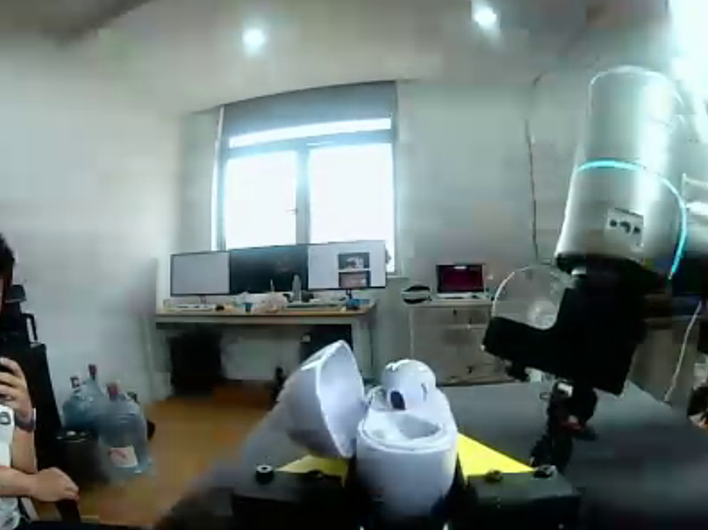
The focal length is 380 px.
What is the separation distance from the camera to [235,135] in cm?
325.9

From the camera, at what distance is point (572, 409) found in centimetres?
22.3

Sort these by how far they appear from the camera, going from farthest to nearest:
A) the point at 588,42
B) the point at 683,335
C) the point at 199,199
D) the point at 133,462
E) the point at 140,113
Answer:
1. the point at 199,199
2. the point at 140,113
3. the point at 588,42
4. the point at 133,462
5. the point at 683,335

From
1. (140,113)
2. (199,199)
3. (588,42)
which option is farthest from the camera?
(199,199)

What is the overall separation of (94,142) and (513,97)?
3.24m

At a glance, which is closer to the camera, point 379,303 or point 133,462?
point 133,462

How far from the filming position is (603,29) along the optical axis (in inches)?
72.15

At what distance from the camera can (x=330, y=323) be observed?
7.326ft

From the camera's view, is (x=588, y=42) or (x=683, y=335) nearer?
(x=683, y=335)

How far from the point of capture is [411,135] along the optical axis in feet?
9.55

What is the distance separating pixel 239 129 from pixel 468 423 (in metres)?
3.36

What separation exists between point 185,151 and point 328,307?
213.3cm

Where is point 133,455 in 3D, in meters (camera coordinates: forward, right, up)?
(1.502, -1.161, -0.923)

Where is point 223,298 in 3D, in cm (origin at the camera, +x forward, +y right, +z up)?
(275.2, -100.1, -23.7)

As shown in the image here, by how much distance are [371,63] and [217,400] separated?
2.88 metres

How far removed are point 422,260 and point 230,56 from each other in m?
2.17

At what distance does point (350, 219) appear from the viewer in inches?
121.16

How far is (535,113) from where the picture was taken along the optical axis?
266.9 centimetres

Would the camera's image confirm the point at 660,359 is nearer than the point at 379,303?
Yes

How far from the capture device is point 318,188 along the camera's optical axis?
3.14 metres

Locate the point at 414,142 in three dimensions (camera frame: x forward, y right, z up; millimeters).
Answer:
(2904, 469, 995)

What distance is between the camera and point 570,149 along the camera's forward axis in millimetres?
2593

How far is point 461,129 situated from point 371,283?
4.726 ft
